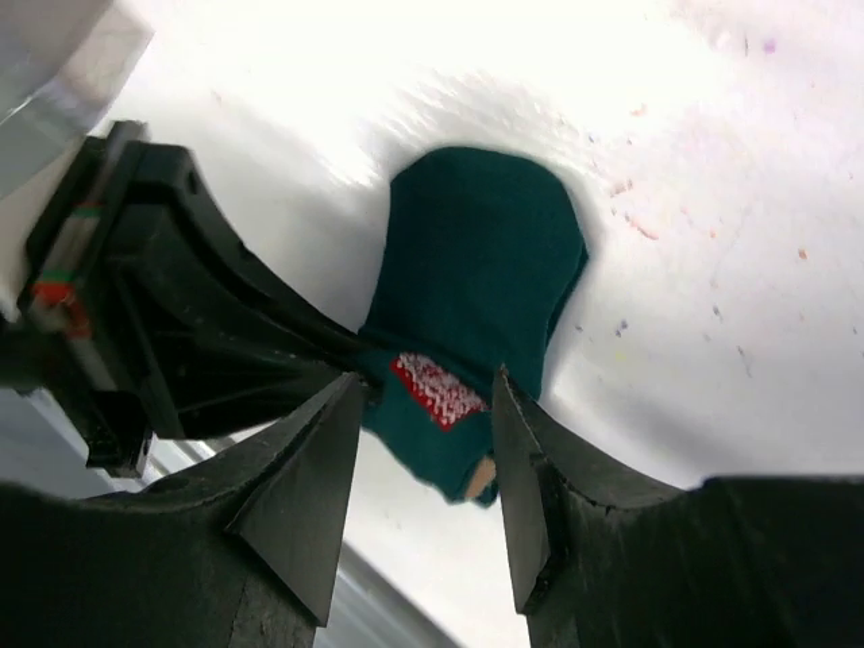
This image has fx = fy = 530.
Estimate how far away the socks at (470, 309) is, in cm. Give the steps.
Real size ≈ 13.4 cm
Opposite edges: (433, 486), (503, 155)
Size in pixels = √((503 - 433)² + (486 - 155)²) = 338 px
Depth = focal length × real size / size in pixels = 530 × 13.4 / 338 = 21.0 cm
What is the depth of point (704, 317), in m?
0.19
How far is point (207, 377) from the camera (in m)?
0.19
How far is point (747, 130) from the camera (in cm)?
17.3
